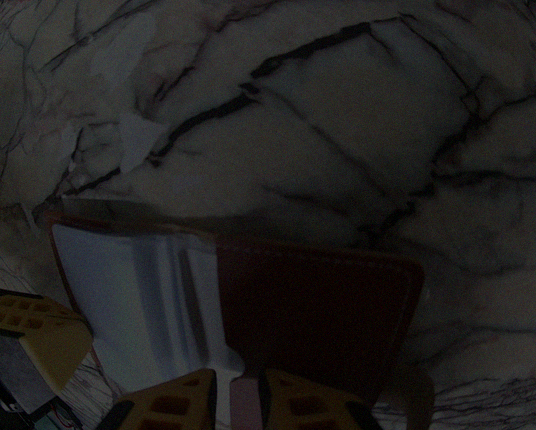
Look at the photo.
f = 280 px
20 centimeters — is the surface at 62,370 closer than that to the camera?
Yes.

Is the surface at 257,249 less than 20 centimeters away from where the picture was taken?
Yes.

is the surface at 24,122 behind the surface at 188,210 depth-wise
Yes.

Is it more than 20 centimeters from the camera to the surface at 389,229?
No.

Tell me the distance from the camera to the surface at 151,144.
8.7 centimeters.

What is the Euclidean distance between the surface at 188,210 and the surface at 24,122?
12.9 centimeters.

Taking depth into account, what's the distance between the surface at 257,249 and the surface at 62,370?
11.2 centimeters.

